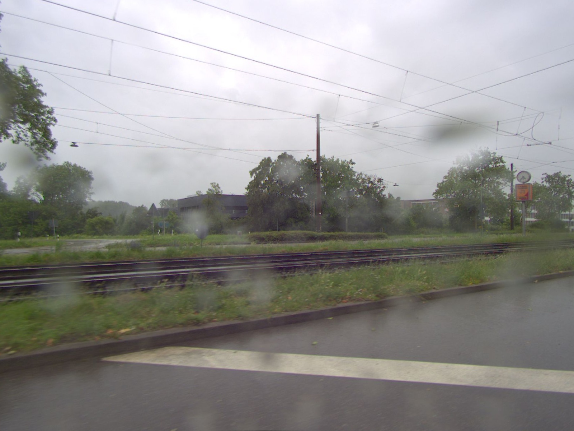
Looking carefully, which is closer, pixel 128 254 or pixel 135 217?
pixel 128 254

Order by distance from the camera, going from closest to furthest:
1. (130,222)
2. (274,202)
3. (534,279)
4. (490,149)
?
(534,279) < (274,202) < (490,149) < (130,222)

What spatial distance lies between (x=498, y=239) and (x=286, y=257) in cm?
1920

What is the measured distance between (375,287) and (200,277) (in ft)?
10.4

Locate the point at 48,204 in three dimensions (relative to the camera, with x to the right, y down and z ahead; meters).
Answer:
(-50.92, -2.17, 72.87)

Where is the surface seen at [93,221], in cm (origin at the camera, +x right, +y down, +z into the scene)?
(-3757, 113, 6659)

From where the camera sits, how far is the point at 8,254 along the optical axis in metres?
10.0

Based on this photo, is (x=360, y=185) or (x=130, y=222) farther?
(x=130, y=222)

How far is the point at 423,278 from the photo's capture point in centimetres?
764

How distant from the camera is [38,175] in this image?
72.8 m

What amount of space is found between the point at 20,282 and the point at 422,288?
805 centimetres

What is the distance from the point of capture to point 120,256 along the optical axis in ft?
37.7

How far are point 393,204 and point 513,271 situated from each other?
1768 inches

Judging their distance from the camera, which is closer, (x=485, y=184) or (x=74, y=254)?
(x=74, y=254)

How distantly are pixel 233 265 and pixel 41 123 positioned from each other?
2362cm

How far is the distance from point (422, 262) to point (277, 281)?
4.25m

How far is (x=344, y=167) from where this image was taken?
52.5 m

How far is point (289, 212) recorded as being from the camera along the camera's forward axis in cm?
5110

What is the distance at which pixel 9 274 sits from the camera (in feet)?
25.8

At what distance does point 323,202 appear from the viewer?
5153 centimetres

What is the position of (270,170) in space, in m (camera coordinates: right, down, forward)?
(-2.31, -5.93, 48.61)

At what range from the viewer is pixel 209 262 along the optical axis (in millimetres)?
10753

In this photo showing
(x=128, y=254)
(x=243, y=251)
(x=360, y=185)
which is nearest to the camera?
(x=128, y=254)
